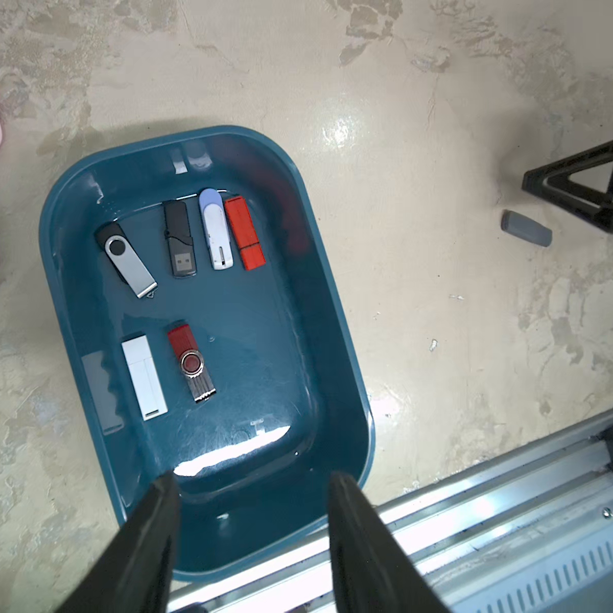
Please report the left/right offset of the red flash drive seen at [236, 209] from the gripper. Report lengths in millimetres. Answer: My estimate is 17 mm to the left.
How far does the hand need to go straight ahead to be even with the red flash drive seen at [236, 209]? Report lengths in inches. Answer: Around 8.3 in to go.
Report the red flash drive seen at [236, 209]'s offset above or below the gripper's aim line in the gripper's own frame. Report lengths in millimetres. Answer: The gripper should go 24 mm up.
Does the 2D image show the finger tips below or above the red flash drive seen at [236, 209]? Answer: In the 2D image, the finger tips are below the red flash drive seen at [236, 209].
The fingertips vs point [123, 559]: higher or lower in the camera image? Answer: The fingertips are higher in the camera image.
